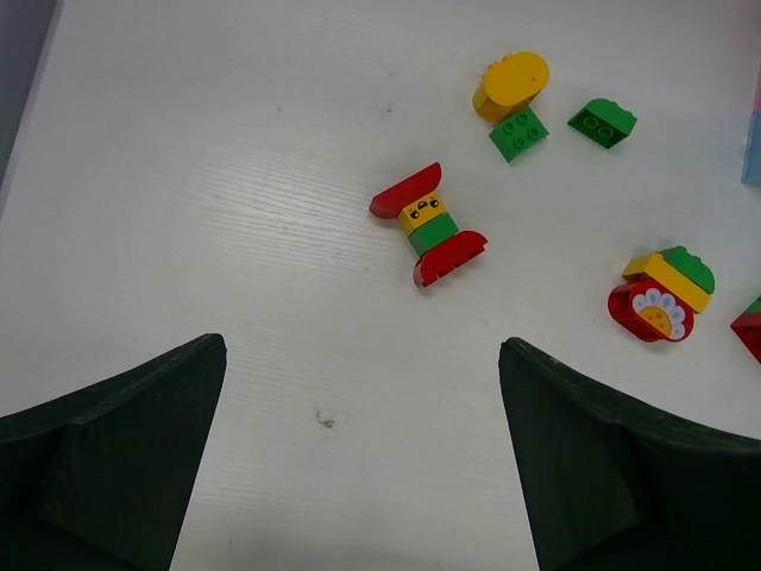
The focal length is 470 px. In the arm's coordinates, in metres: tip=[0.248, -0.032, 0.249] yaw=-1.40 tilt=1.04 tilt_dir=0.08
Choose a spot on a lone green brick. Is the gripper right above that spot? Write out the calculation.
Lone green brick: at (603, 123)
Spot straight below the gripper: (327, 356)
Error right in the image ≈ 0.241 m
Error up in the image ≈ 0.206 m
Image right, in the arm's axes = (cos(yaw), sin(yaw)) = (cos(-1.40), sin(-1.40)) = (0.170, -0.985)
Image up, in the arm's axes = (-sin(yaw), cos(yaw)) = (0.985, 0.170)
Move = error right * image right + error up * image up = 0.241 * (0.170, -0.985) + 0.206 * (0.985, 0.170) = (0.244, -0.202) m
Target = tip + move = (0.248, -0.032) + (0.244, -0.202) = (0.492, -0.234) m
Length of the move = sqrt(0.244^2 + (-0.202)^2) = 0.317 m
Lined up (within 0.02 m)? 0.317 >= 0.02, so no
